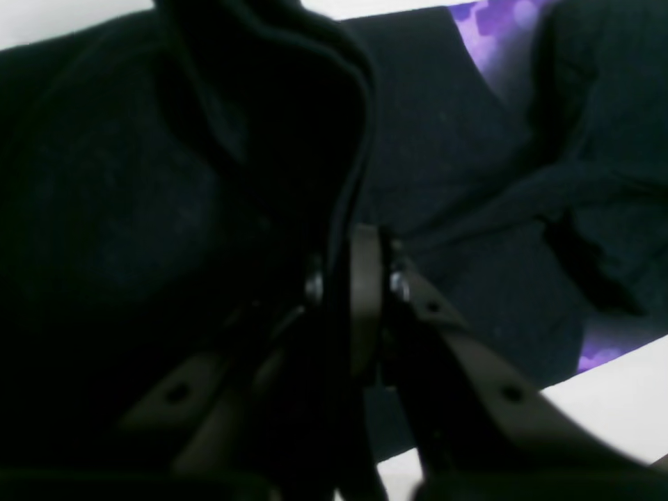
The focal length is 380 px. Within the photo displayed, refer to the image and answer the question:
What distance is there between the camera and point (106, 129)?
127 mm

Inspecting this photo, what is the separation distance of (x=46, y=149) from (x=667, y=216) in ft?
0.941

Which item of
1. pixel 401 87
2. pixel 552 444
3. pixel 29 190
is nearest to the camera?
pixel 552 444

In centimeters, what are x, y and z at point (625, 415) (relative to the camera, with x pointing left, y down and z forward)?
(-16.4, 9.3, 20.3)

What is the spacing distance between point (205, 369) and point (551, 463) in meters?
0.056

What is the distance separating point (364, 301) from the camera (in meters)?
0.095

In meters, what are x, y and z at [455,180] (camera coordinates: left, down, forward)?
(-0.053, -0.031, 0.163)

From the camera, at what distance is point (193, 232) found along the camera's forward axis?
0.133 m

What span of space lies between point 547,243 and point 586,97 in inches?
2.97

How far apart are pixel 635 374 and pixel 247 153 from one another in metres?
0.236

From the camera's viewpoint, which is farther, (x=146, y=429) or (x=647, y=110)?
(x=647, y=110)

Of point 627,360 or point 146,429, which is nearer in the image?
point 146,429

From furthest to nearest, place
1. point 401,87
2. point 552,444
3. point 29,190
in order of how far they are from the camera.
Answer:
point 401,87, point 29,190, point 552,444

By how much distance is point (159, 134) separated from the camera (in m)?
0.132

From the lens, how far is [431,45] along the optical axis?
0.173 meters

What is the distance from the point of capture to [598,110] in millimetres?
184

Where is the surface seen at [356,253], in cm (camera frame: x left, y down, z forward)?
(-0.6, 0.1, 9.9)

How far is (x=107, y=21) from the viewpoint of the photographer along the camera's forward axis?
136 millimetres

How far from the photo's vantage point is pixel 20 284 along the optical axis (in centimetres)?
12.2

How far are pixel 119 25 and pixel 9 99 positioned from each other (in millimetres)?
42

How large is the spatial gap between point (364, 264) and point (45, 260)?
0.103 meters

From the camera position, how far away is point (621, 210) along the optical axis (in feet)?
0.628

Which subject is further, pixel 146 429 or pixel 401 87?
pixel 401 87
